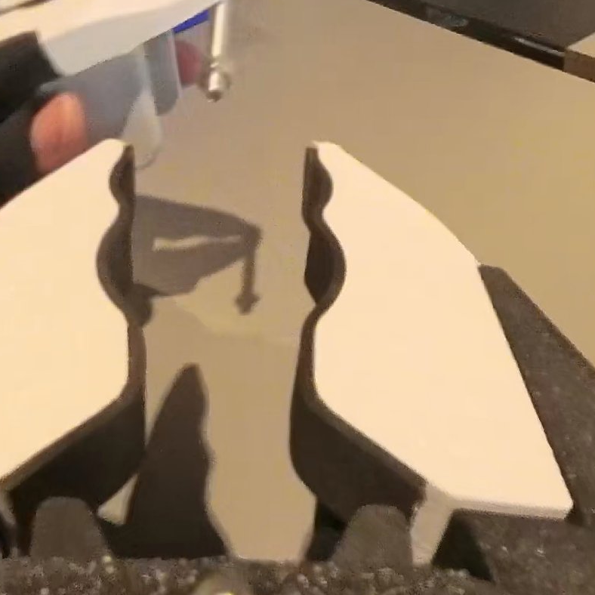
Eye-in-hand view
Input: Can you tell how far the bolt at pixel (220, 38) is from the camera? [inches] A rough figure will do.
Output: It's roughly 6 inches from the lens.
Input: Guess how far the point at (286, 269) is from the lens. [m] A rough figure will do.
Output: Around 0.27 meters.
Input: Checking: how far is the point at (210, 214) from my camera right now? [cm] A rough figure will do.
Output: About 31 centimeters from the camera.
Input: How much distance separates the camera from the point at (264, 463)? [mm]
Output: About 215 millimeters from the camera.
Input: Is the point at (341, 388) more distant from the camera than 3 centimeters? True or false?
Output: True.
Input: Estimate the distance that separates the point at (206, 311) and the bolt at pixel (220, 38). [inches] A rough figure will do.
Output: Straight line: 5 inches.
